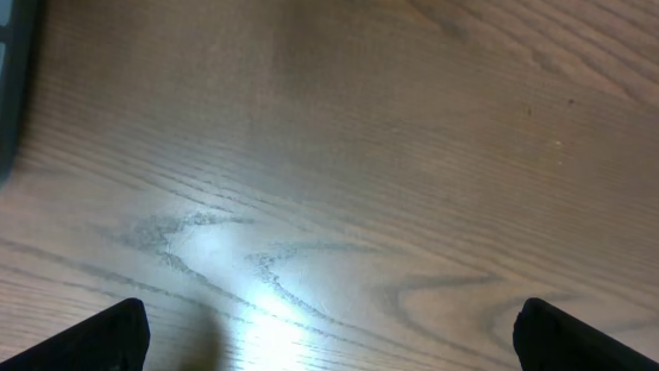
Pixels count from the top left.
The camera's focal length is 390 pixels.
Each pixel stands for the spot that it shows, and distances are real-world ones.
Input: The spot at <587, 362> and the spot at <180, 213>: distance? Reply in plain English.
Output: Around 11.2 in.
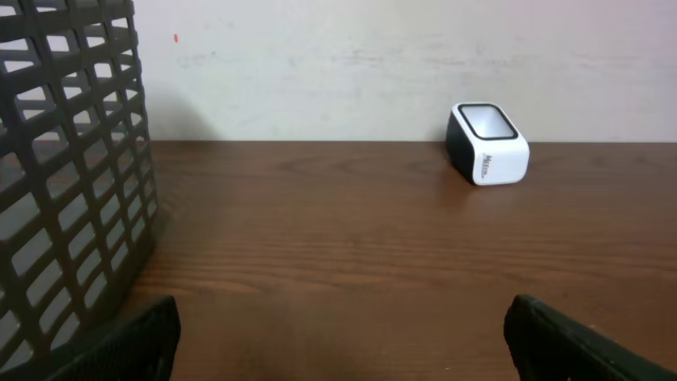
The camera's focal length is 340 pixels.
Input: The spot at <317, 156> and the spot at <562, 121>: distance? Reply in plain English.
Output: Around 17.8 in.
